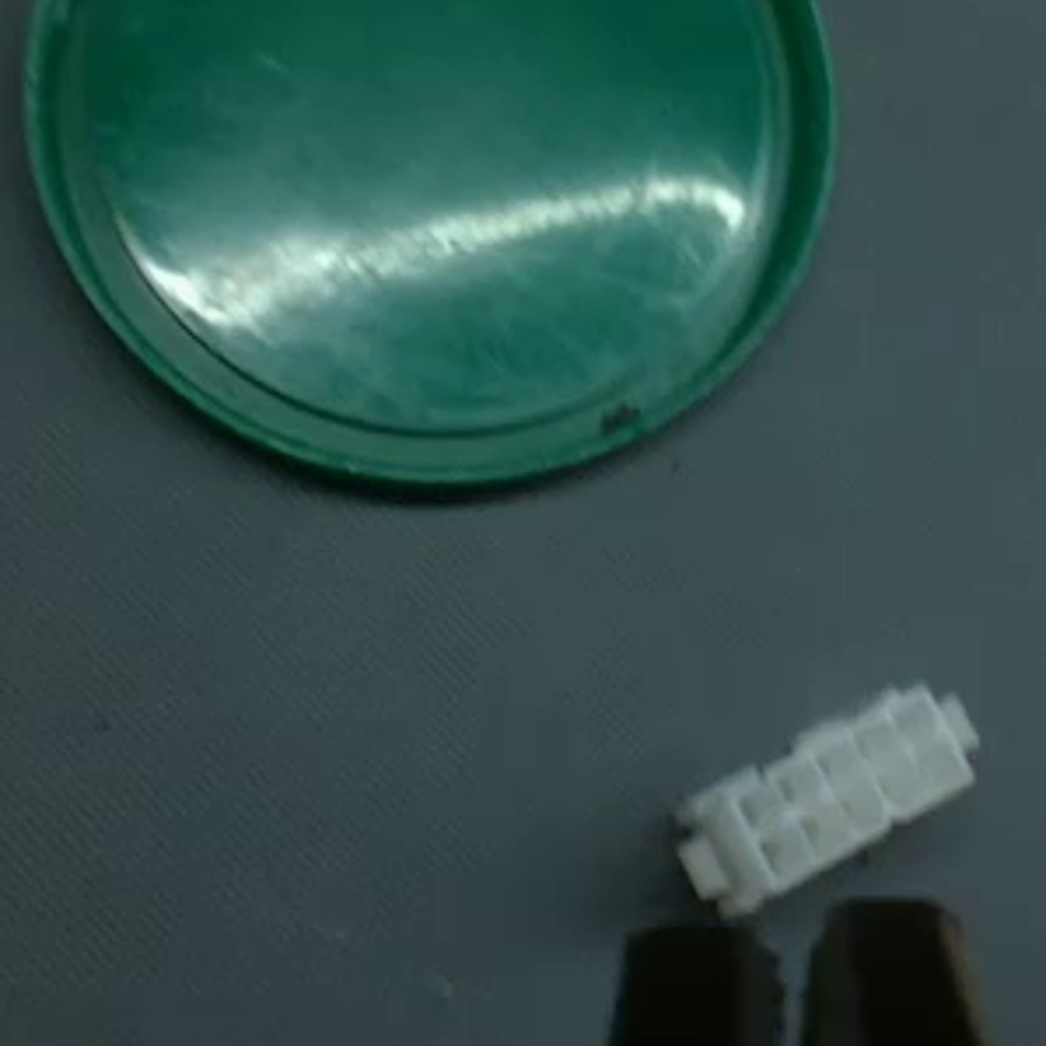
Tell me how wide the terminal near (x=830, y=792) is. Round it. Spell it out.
one centimetre

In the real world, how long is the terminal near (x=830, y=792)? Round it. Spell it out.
three centimetres

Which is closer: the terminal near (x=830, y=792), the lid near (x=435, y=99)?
the terminal

